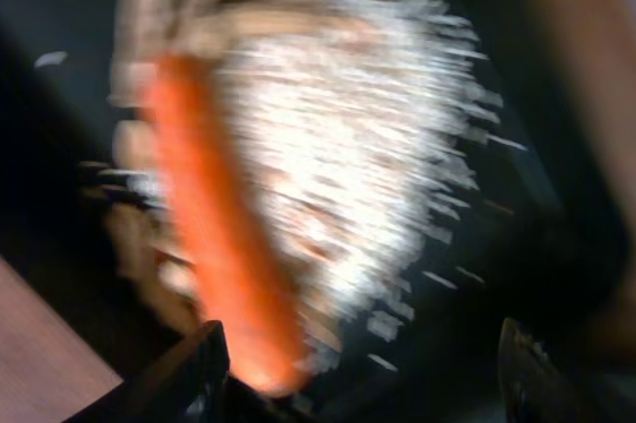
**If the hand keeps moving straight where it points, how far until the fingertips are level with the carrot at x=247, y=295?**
Along the tool axis, the carrot at x=247, y=295 sits beyond the tool tip by 5.5 cm.

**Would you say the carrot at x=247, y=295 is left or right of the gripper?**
The side of the gripper that the carrot at x=247, y=295 is on is the left.

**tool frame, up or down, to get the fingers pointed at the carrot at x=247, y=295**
In gripper coordinates, pointing straight at the carrot at x=247, y=295 requires the gripper to move down.

